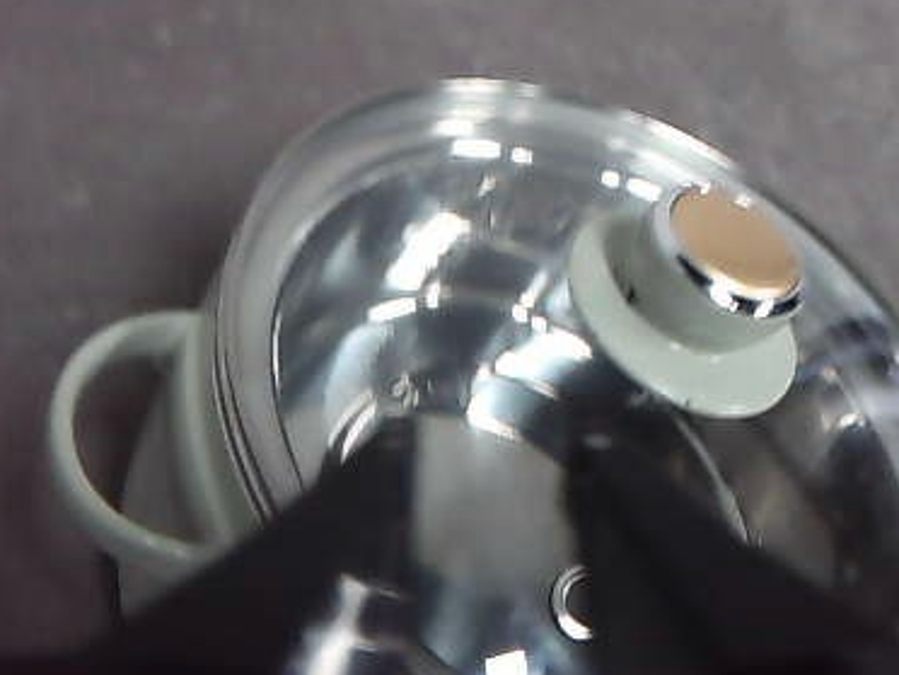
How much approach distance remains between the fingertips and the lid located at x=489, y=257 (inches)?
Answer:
9.8 in
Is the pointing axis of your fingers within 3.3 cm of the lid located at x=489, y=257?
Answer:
no
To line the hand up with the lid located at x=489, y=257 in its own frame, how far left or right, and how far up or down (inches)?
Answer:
left: 0.1 in / down: 3.1 in
